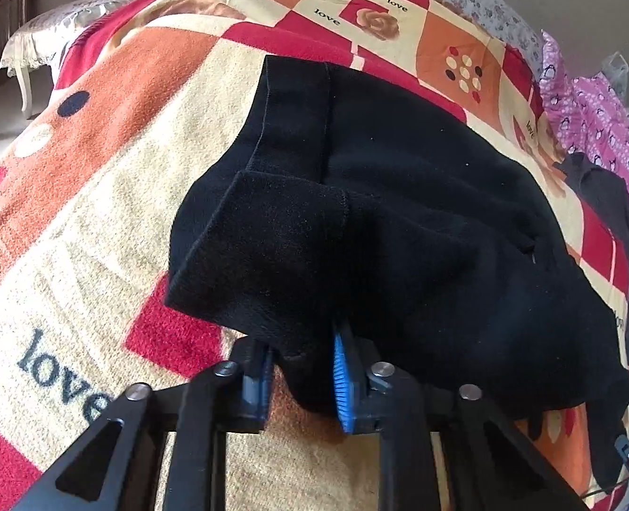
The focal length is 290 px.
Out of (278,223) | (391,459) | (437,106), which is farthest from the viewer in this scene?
(437,106)

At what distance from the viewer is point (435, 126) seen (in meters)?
0.22

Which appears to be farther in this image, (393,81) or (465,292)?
(393,81)

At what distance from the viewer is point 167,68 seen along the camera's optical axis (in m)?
0.19

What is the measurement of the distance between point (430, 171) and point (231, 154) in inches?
5.69

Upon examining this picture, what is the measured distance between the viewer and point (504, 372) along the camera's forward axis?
0.14m

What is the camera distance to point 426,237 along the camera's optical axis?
15.2 cm

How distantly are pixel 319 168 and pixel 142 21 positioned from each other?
0.43m

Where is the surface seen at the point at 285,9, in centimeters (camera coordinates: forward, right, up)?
(37.8, -4.6, 43.7)

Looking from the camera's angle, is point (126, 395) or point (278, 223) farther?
point (278, 223)

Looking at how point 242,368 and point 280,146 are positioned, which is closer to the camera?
point 242,368

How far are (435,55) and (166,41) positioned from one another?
1.862ft

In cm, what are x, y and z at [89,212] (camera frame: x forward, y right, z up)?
(12.7, -12.7, 2.4)

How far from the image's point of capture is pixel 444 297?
0.493ft

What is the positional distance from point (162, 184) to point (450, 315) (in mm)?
184

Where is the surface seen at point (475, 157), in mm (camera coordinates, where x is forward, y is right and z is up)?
(222, 146, 86)

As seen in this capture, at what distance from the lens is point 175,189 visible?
0.15 m

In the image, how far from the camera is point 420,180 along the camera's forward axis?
0.20m

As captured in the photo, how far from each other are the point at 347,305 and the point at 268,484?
8.6 cm

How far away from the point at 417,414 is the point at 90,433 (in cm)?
8.5

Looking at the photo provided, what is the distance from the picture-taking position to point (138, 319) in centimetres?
11.2

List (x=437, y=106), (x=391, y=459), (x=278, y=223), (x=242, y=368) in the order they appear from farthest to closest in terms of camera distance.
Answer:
1. (x=437, y=106)
2. (x=278, y=223)
3. (x=242, y=368)
4. (x=391, y=459)

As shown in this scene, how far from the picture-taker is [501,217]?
0.21 metres
